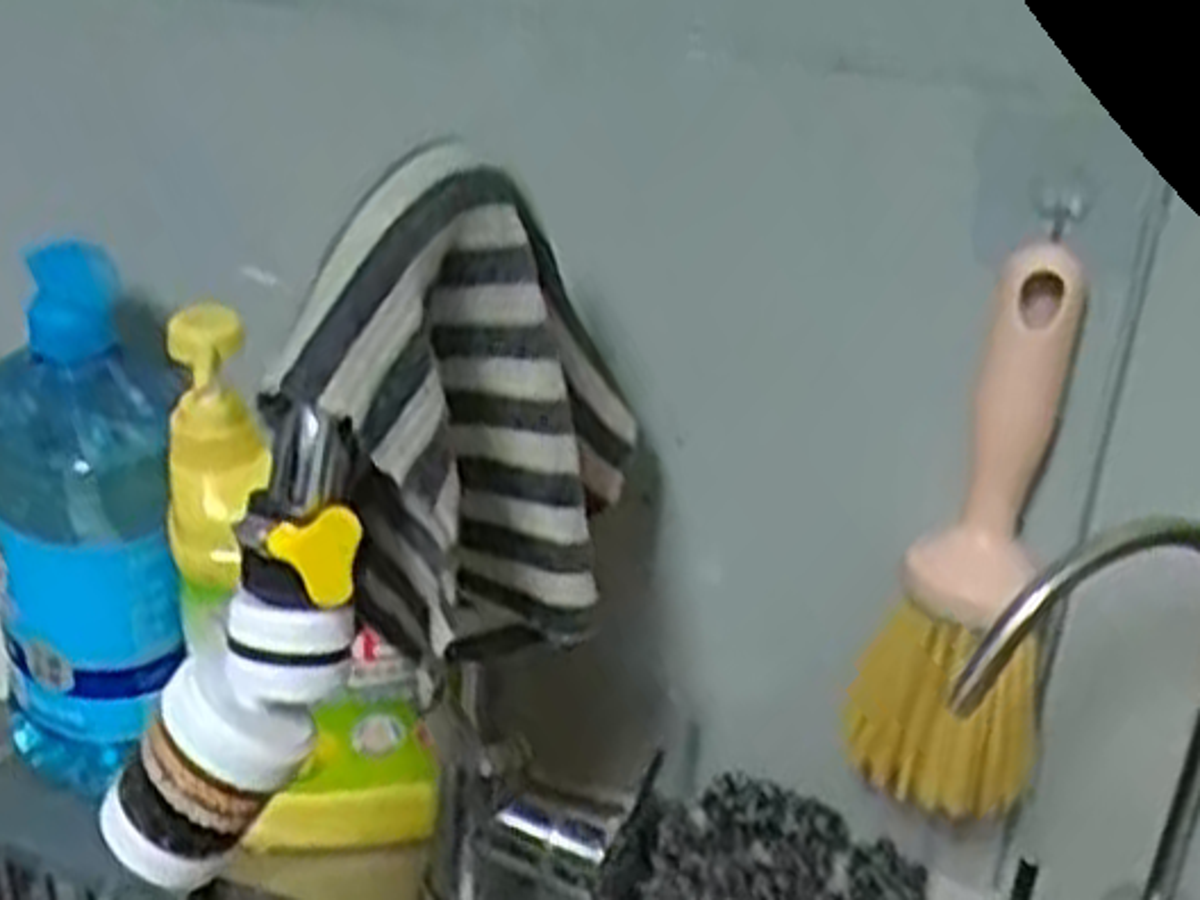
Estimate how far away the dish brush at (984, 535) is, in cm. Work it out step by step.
Edges: (1020, 246), (955, 820)
True span parallel to the image plane ≈ 20.6 cm
Span in the image = √((1020 - 955)² + (820 - 246)²) = 578 px
Focal length ≈ 1690 px
Depth = focal length · true span / span in the image = 1690 · 20.6 / 578 = 60.2 cm
